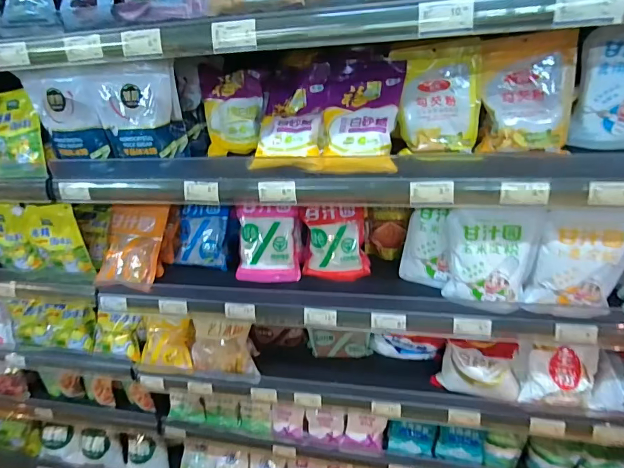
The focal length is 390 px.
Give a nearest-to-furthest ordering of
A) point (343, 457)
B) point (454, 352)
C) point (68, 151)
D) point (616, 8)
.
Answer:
point (616, 8) < point (68, 151) < point (454, 352) < point (343, 457)

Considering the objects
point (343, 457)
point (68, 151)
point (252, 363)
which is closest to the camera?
point (68, 151)

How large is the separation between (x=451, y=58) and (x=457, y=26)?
0.175 metres

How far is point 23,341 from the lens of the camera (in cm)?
117.8

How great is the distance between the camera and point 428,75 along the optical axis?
0.678 meters

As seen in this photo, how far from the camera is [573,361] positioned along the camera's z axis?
86.5 centimetres

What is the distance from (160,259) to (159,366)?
0.303 metres

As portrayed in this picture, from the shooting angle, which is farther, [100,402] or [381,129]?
[100,402]

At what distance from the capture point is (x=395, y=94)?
687 mm

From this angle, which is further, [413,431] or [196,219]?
[413,431]

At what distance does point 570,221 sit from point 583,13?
12.71 inches

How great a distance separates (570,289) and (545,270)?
51mm

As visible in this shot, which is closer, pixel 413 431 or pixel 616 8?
pixel 616 8

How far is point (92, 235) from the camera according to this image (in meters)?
1.008

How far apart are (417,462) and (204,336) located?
0.705 metres

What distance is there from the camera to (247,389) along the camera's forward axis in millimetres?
1038

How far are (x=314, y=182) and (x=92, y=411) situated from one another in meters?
1.193

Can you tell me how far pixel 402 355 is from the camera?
1055 millimetres

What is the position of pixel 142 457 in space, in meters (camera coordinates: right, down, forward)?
(-0.598, 0.786, 1.394)

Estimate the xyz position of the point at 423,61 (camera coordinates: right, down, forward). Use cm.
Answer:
(19.4, -30.1, 67.6)

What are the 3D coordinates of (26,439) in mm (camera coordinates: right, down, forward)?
(-1085, 777, 1490)

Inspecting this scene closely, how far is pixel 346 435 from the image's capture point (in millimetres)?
1116

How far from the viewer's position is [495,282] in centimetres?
72.9
